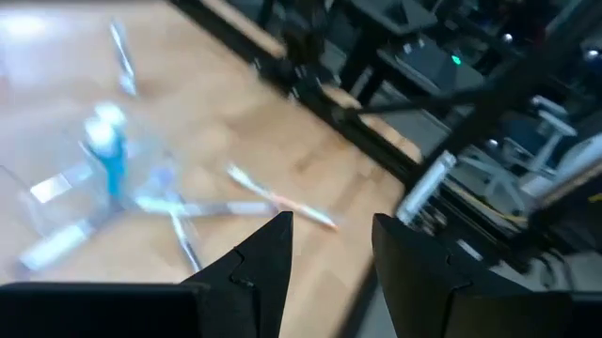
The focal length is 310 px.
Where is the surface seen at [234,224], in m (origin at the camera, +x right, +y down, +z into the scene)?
(-0.093, 0.071, 0.407)

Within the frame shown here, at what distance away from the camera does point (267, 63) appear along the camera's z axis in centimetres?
67.8

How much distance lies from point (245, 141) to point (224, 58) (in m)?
0.255

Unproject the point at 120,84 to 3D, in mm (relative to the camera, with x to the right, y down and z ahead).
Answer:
(-294, -142, 484)

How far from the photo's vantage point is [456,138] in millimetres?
553

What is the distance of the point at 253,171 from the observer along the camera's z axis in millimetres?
485

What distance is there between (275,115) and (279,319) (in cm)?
55.1

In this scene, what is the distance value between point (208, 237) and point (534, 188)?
3406 millimetres

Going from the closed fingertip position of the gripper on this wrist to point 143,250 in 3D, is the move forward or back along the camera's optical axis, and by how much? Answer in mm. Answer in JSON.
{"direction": "forward", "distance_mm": 228}

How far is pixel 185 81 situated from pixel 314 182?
30.3 cm

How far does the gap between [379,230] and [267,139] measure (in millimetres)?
469

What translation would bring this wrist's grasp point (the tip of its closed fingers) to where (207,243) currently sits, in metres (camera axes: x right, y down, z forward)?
(-0.129, 0.069, 0.264)

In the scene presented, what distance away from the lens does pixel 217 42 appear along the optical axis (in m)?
0.702

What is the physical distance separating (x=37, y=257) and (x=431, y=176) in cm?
57.4

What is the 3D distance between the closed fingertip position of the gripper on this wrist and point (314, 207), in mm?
384

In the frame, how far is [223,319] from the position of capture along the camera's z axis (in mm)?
41

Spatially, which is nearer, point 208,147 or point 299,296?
point 299,296

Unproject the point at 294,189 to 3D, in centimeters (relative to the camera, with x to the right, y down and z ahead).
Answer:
(-1.5, 2.8, 50.0)

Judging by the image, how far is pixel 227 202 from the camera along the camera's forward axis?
0.426m

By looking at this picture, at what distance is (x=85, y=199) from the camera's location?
345 mm

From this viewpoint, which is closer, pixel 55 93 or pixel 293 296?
pixel 293 296

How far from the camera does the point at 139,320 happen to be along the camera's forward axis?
0.036m

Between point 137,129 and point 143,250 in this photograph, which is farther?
point 137,129

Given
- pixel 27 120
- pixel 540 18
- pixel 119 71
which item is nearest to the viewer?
pixel 27 120

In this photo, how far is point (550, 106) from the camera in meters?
2.516

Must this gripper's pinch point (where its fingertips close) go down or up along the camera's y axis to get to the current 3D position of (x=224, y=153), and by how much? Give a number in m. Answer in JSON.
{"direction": "up", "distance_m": 0.049}

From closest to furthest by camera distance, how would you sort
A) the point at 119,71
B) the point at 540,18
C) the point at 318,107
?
the point at 119,71, the point at 318,107, the point at 540,18
